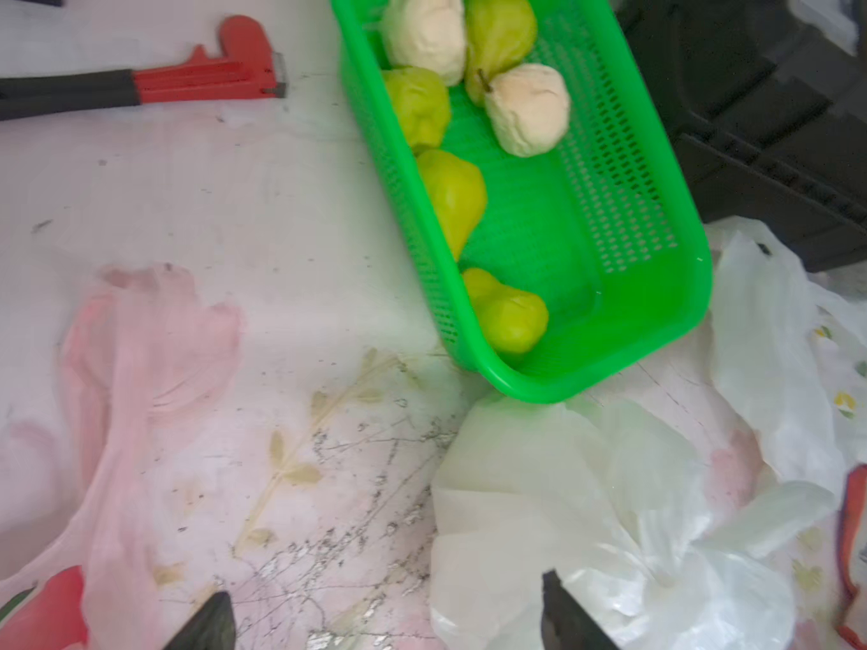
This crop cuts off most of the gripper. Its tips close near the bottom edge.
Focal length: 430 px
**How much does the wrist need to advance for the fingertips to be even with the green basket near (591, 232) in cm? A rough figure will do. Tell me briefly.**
40 centimeters.

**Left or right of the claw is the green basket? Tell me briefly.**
The answer is right.

